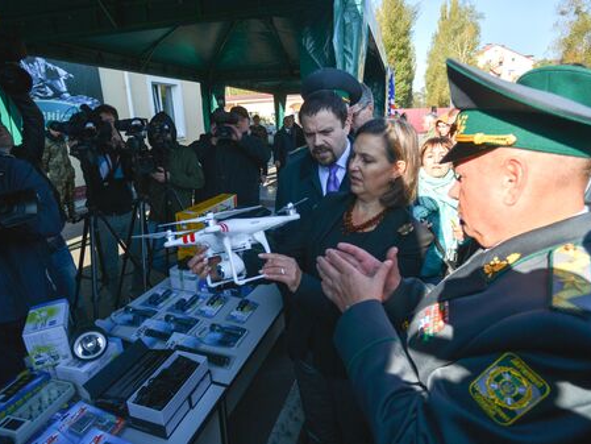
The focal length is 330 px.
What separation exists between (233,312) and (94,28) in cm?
373

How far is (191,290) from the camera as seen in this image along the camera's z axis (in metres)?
2.55

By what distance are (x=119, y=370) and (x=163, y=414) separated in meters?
0.44

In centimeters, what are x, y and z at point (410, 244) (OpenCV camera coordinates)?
(53, 10, 158)

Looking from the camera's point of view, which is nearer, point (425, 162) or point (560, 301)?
point (560, 301)

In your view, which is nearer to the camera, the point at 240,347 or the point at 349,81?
the point at 240,347

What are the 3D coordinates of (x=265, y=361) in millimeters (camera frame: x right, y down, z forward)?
(-318, 1415, 3331)

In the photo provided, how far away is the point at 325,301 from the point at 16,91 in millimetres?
2613

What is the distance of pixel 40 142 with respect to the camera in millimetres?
2698

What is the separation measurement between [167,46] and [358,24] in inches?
157

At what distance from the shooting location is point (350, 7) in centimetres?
305

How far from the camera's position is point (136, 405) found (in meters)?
1.33

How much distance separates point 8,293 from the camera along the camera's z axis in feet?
6.12

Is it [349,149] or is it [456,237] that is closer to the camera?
[349,149]

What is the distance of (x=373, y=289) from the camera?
1.09 m

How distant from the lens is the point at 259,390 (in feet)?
9.76

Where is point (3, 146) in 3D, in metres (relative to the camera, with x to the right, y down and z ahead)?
(-2.82, -0.72, 2.99)

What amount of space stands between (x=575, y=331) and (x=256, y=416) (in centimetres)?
260

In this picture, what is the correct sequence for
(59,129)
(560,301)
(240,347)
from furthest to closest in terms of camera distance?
(59,129), (240,347), (560,301)

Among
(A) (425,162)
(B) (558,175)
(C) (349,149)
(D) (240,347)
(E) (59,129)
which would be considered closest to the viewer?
(B) (558,175)

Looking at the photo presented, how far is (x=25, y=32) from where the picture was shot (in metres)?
3.69

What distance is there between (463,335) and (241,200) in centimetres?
388

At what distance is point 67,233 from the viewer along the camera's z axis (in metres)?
6.57
